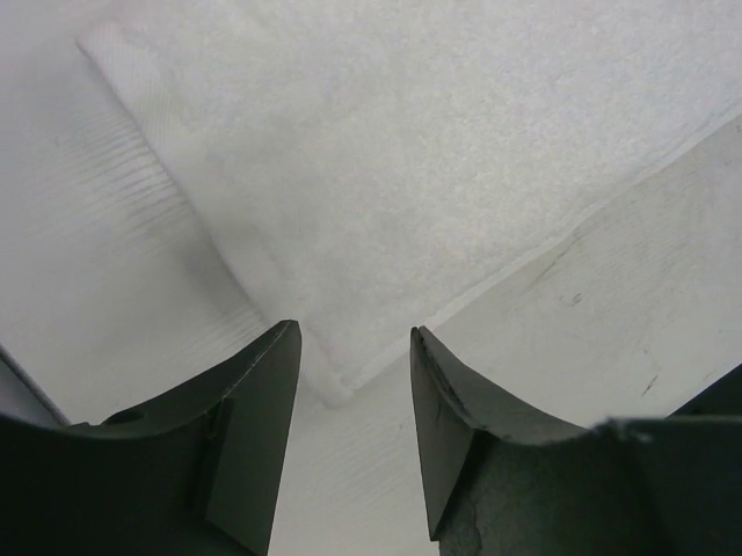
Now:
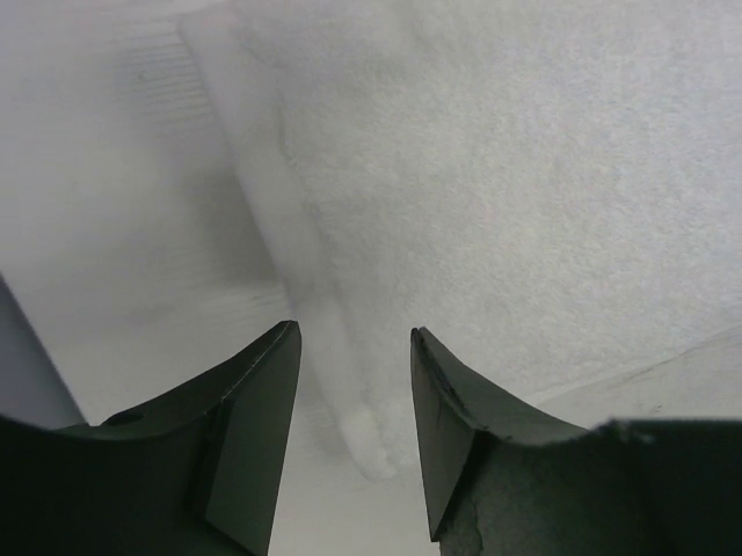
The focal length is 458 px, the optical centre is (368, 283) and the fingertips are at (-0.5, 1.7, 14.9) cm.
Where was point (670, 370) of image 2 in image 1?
[571, 259]
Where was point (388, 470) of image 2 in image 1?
[344, 393]
